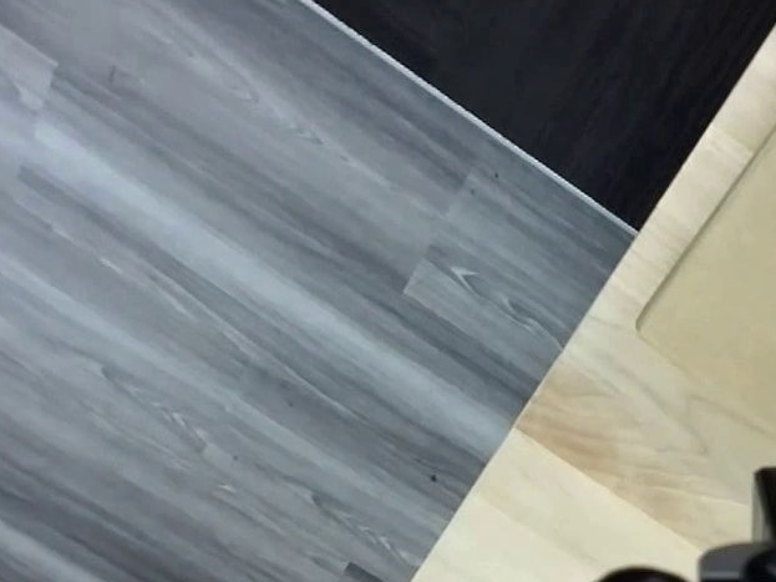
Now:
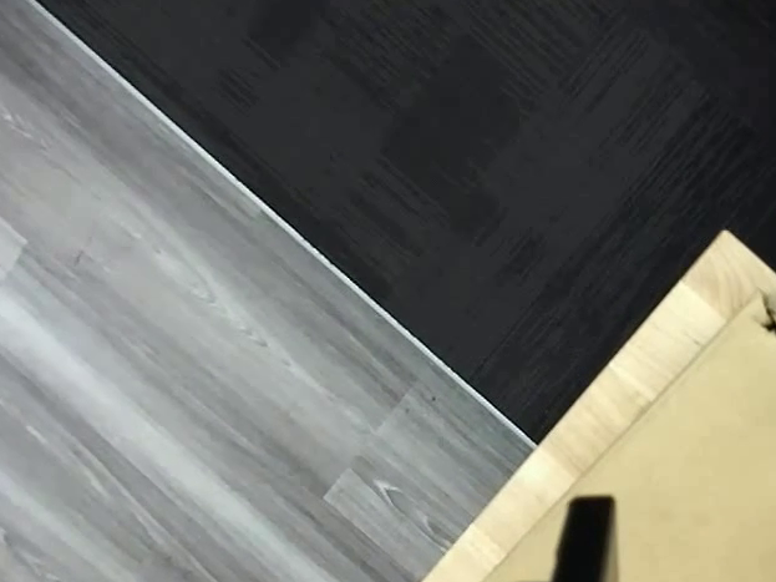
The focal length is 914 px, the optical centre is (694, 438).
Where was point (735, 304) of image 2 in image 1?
out of view
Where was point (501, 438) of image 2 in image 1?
[570, 207]
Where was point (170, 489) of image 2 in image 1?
[252, 302]
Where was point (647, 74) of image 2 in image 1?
out of view
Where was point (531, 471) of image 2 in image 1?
[767, 52]
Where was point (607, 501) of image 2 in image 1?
moved
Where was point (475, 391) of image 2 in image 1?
[537, 162]
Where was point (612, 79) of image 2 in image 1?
out of view
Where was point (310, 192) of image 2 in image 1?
out of view
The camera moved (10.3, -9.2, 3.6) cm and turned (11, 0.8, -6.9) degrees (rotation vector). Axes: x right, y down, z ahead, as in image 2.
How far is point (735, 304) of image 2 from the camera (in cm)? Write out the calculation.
Match in image 1: out of view, so can't triangulate
Depth ≈ 33.6 cm
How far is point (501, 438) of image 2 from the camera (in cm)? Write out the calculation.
Match in image 1: (570, 207)
Lens distortion: small
Without the rotation = (570, 207) rotated by (-11, -0.8, 6.9) degrees = (578, 373)
Parallax in x = 578 - 501 = 77 px
Pixels from centre = 578 - 694 = -116 px
Depth = (focal length · move right - pixels from centre · move ahead) / parallax = (914 · 10.3 - (-116) · 3.6) / 77 = (9414.2 - (-417.6)) / 77 = 9831.8 / 77 = 127.7 cm
